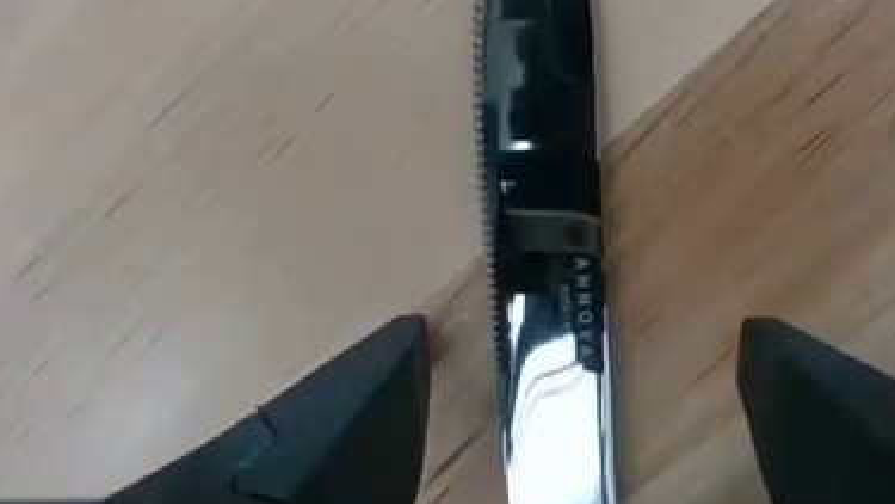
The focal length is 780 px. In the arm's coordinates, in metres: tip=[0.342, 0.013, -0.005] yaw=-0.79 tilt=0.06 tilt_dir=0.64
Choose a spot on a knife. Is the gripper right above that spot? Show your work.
Knife: at (545, 242)
Where the gripper would land: (602, 358)
Gap right in the image ≈ -0.008 m
Gap up in the image ≈ 0.020 m
Image right, in the arm's axes = (cos(yaw), sin(yaw)) = (cos(-0.79), sin(-0.79)) = (0.704, -0.710)
Image up, in the arm's axes = (-sin(yaw), cos(yaw)) = (0.710, 0.704)
Move = gap right · image right + gap up · image up = -0.008 · (0.704, -0.710) + 0.020 · (0.710, 0.704) = (0.009, 0.020) m
New position = tip + move = (0.342, 0.013) + (0.009, 0.020) = (0.351, 0.033) m
Length of the move = √(0.009² + 0.020²) = 0.022 m
Lined up (within 0.02 m)? 0.022 ≥ 0.02, so no
